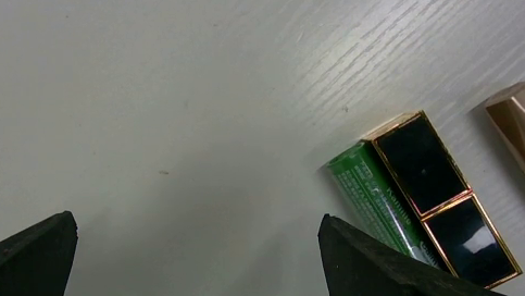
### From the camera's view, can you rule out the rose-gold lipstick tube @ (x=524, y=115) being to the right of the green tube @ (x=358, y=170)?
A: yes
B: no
B: no

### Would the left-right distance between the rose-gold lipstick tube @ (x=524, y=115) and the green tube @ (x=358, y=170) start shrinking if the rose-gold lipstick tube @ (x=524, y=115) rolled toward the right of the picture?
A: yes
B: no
B: no

